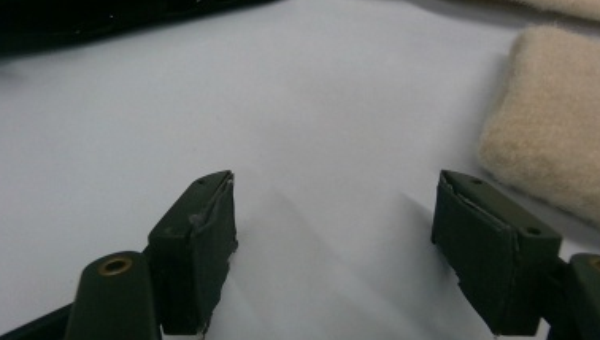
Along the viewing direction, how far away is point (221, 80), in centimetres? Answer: 14.7 cm
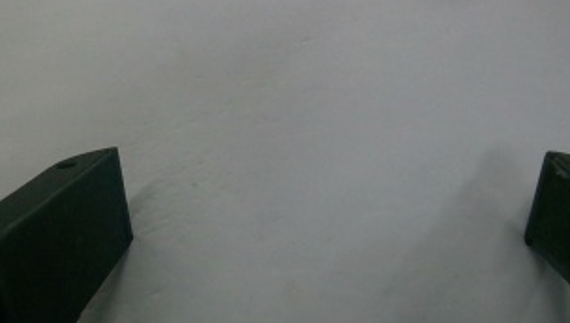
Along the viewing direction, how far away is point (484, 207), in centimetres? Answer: 9.8 cm
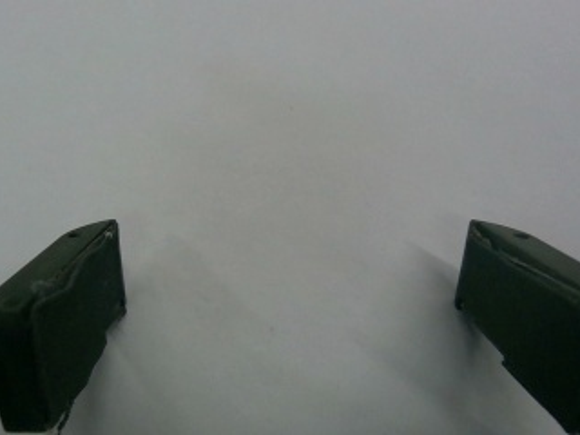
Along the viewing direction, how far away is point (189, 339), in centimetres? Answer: 9.7 cm
